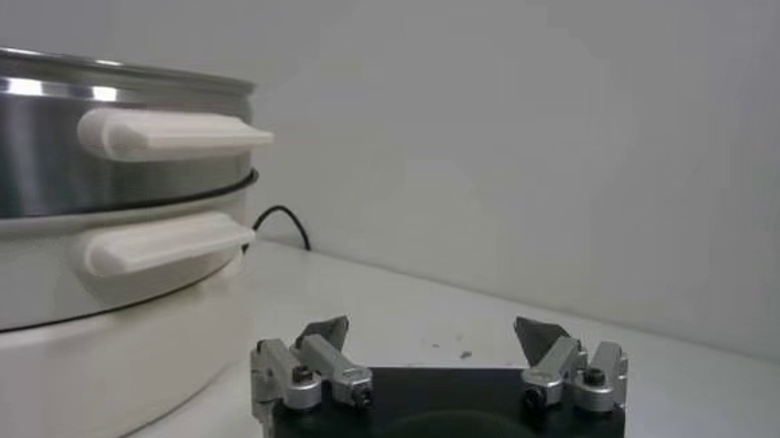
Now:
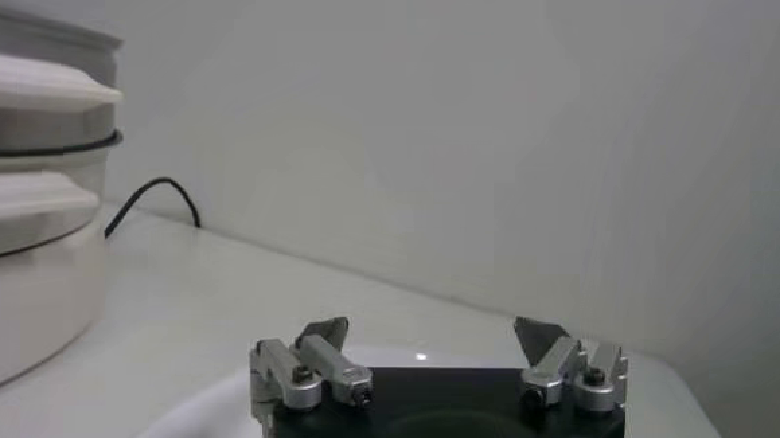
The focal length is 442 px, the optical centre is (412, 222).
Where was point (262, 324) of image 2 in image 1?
[387, 343]
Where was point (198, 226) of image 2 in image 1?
[308, 249]
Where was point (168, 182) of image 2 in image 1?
[281, 209]
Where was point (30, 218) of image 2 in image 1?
[199, 255]
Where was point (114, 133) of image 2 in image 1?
[252, 171]
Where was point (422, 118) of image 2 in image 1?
[525, 127]
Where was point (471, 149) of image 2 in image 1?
[579, 154]
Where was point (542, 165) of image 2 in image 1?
[661, 165]
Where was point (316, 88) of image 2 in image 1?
[415, 107]
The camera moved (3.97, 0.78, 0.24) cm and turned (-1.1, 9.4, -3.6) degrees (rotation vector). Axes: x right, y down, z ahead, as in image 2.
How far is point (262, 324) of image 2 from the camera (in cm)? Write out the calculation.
Match in image 1: (387, 343)
Lens distortion: small
Corrected for the turn = (387, 343) rotated by (1.1, -9.4, 3.6) degrees = (306, 333)
Parallax in x = 306 - 262 = 44 px
Pixels from centre = 306 - 412 = -106 px
Depth = (focal length × move right - pixels from centre × move ahead) / parallax = (442 × 3.97 - (-106) × 0.24) / 44 = (1754.74 - (-25.44)) / 44 = 1780.18 / 44 = 40.5 cm
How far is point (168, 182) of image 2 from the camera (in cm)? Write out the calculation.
Match in image 1: (281, 209)
Lens distortion: small
Corrected for the turn = (281, 209) rotated by (1.1, -9.4, 3.6) degrees = (199, 188)
Parallax in x = 199 - 168 = 31 px
Pixels from centre = 199 - 412 = -213 px
Depth = (focal length × move right - pixels from centre × move ahead) / parallax = (442 × 3.97 - (-213) × 0.24) / 31 = (1754.74 - (-51.12)) / 31 = 1805.86 / 31 = 58.3 cm
